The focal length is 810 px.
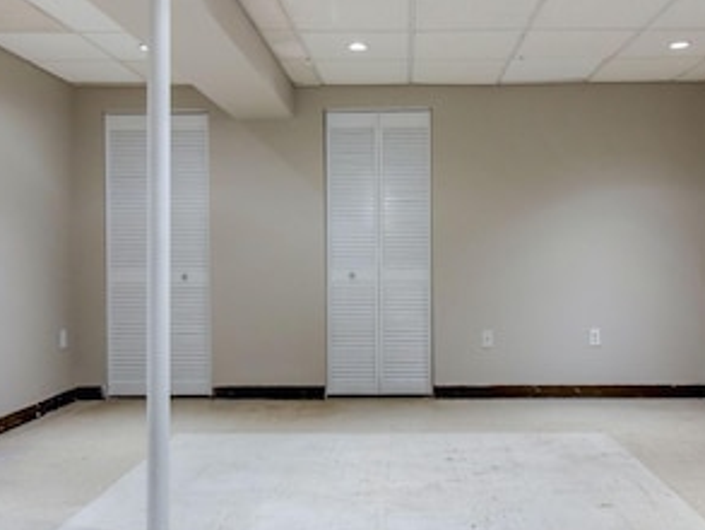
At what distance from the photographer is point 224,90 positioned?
5065 mm

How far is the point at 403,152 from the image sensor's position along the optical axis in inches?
238

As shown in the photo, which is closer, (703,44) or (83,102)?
(703,44)

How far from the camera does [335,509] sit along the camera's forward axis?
10.9 ft

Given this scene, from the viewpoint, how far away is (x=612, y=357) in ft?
19.8

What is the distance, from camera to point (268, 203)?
6030 mm

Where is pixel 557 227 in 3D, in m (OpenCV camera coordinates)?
(1.50, -0.27, 6.04)

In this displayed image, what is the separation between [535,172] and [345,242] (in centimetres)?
149

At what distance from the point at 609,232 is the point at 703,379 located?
4.14 feet

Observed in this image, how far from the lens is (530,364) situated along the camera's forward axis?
19.8 ft

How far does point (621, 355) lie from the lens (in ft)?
19.8

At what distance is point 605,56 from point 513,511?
314 cm

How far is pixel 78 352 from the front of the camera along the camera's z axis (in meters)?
5.95

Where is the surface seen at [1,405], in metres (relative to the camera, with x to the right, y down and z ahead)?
(-2.12, 0.85, 4.76)

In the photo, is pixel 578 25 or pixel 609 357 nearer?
pixel 578 25

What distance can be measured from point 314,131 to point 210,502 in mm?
3309

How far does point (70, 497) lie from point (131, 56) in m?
2.80

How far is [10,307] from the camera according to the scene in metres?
4.90

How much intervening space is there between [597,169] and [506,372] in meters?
1.63

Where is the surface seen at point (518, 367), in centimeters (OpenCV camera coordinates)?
(122, 76, 603)
